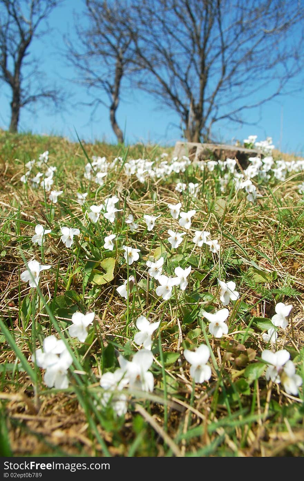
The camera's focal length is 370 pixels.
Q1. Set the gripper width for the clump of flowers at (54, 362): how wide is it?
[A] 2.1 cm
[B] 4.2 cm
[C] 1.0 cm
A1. A

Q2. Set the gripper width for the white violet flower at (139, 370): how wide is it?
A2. 1.6 cm

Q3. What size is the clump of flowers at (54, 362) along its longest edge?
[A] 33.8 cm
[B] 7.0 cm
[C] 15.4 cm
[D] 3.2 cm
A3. D

